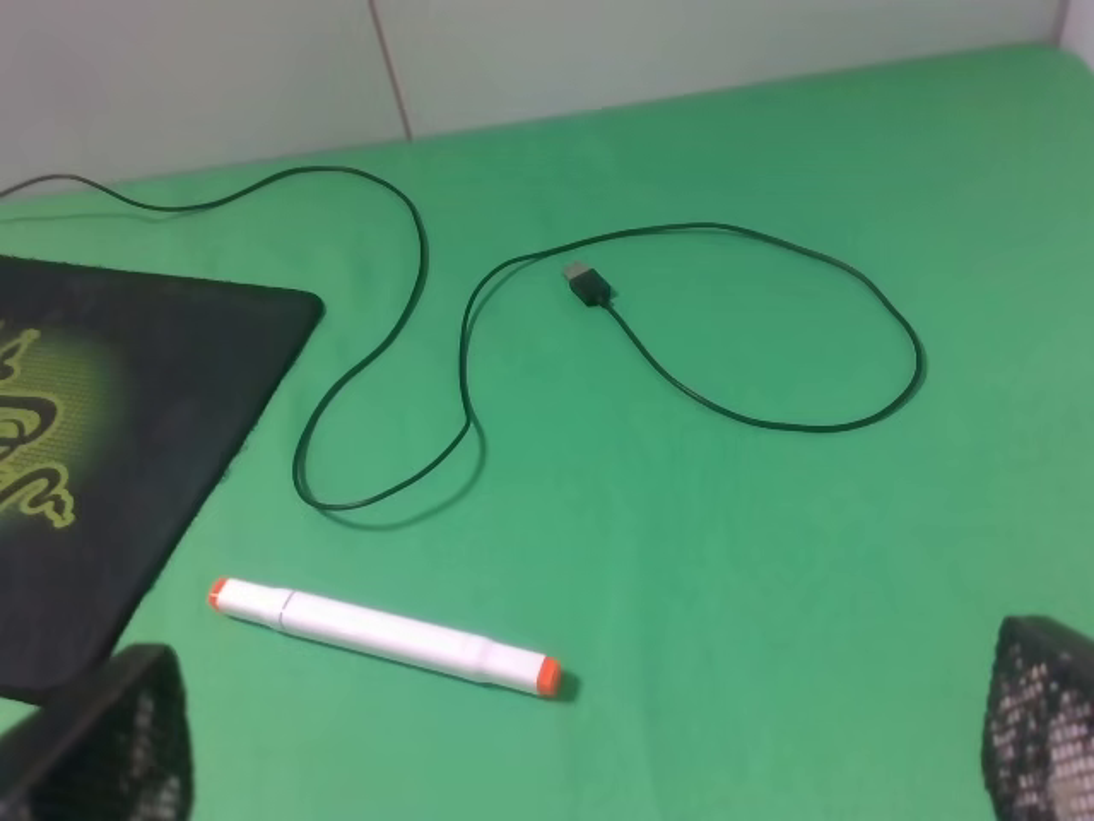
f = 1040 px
Operator: For this image, determine the depth of the pen at [380, 635]. Answer in mm. Return JSON.
Robot: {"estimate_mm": 411}
Operator: Judging by the image, how wide do you think the pen at [380, 635] is (mm)? Return JSON.
Robot: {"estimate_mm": 17}
